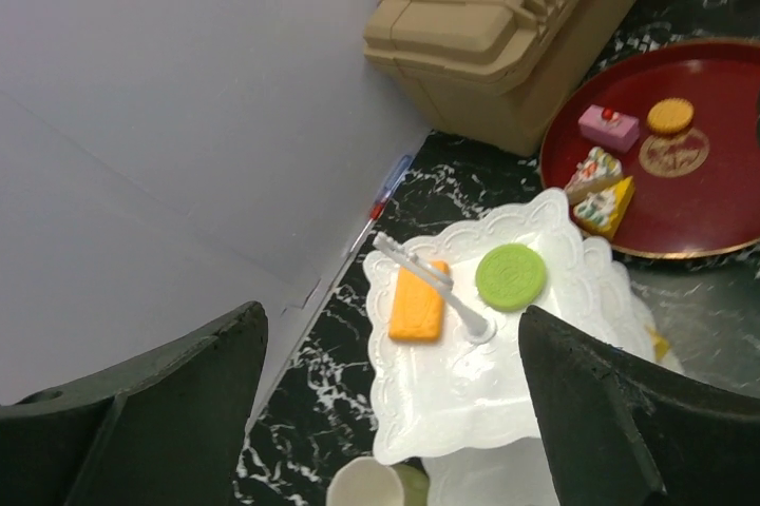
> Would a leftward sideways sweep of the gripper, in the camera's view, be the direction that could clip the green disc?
No.
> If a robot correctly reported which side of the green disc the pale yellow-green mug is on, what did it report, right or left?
Left.
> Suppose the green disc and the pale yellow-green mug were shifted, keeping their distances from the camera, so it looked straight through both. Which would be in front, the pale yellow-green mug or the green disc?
The green disc.
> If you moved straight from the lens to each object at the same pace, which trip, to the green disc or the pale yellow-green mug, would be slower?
The pale yellow-green mug.
